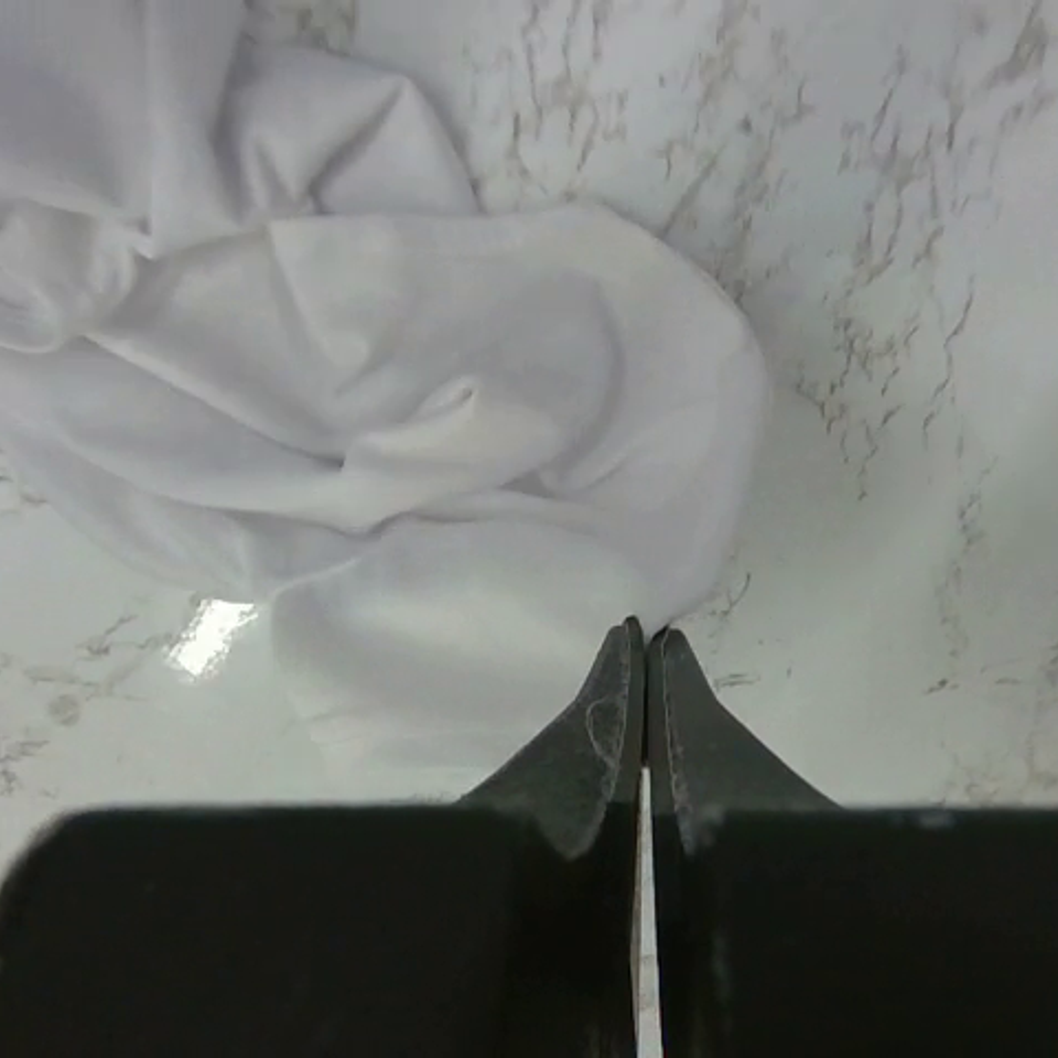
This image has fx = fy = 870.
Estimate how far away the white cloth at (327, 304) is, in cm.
35.0
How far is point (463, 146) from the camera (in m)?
0.337
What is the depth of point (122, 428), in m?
0.334
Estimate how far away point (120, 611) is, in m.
0.354
